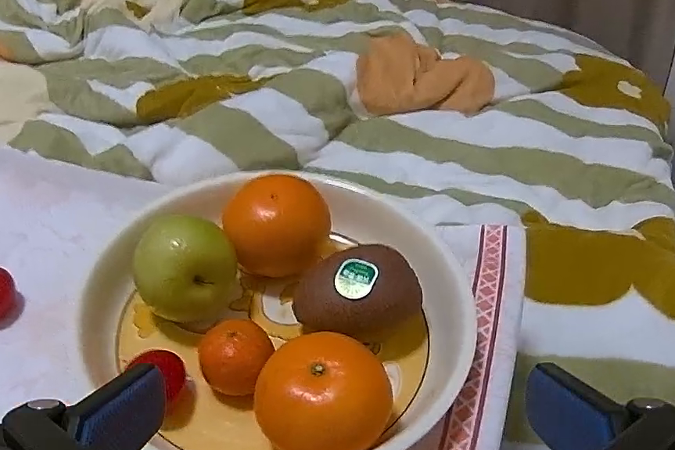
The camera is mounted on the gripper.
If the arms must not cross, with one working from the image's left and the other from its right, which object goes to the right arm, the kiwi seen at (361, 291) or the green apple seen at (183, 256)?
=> The kiwi.
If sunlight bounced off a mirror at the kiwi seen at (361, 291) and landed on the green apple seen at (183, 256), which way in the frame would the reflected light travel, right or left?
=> Left.
